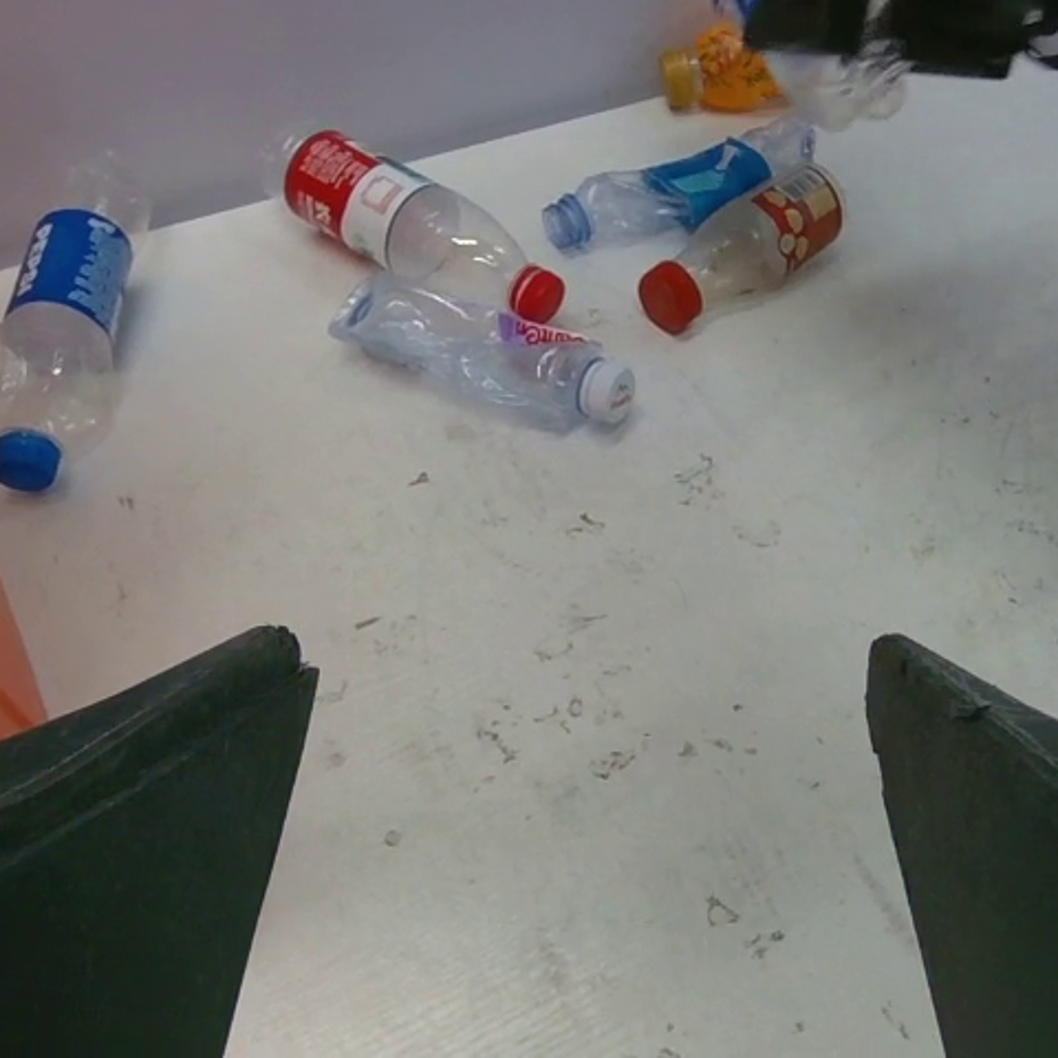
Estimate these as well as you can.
[request] Is the red-capped bottle @ (355, 192) narrower than 3 cm or not?
[reply] No
[request] To end up at the blue cap @ (25, 457), should the red-capped bottle @ (355, 192) be nudged left or right?
[reply] Left
[request] The red-capped bottle @ (355, 192) is the target. Which way does the blue-capped bottle @ (51, 373) have to move in the image to reach it, right or left?
[reply] Right
[request] Vertically in the frame, which direction is the red-capped bottle @ (355, 192) from the blue-capped bottle @ (51, 373): down or up?
[reply] Up
[request] On the screen, to get to the blue cap @ (25, 457), which vertical direction does the red-capped bottle @ (355, 192) need to take?
[reply] Down
